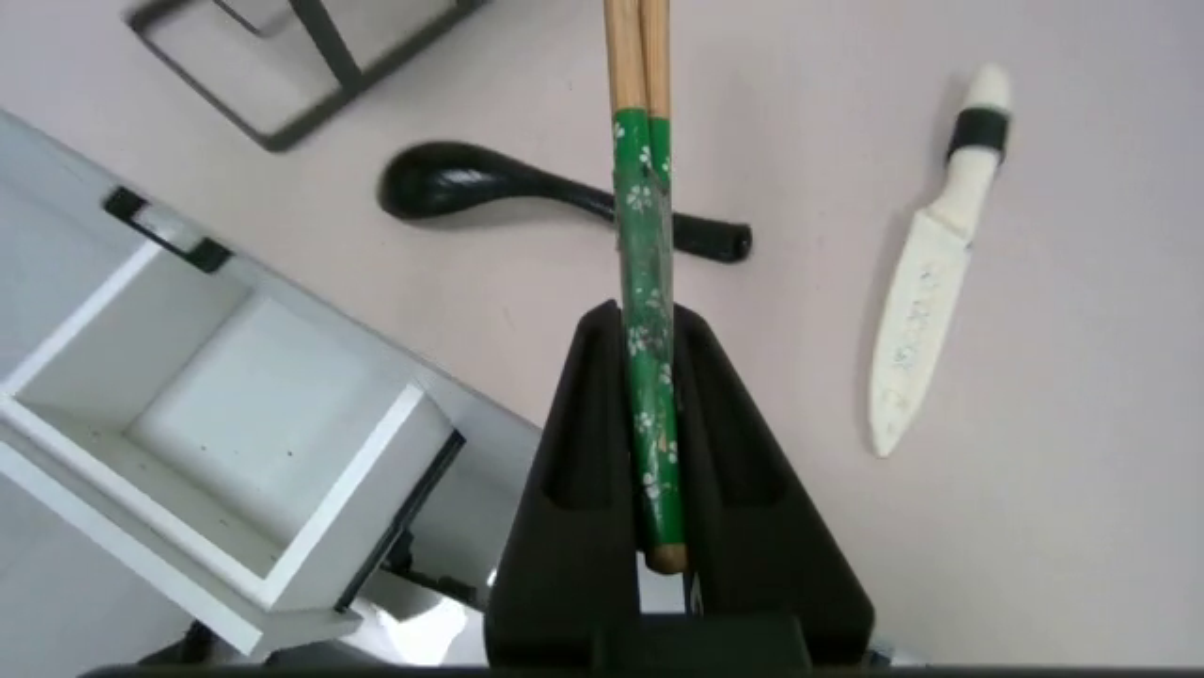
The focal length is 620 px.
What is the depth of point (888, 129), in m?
0.30
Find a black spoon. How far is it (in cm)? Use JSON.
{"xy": [444, 176], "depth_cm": 25.8}
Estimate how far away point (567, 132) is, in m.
0.30
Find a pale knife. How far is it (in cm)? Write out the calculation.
Pixel: (934, 260)
Edge pixels: (904, 250), (966, 270)
Apparent size = √((966 - 904)² + (270 - 250)²) = 65 px
Physical size ≈ 2.6 cm
Distance from the camera = focal length · physical size / apparent size = 620 · 2.6 / 65 = 24.8 cm
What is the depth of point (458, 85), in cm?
30.5
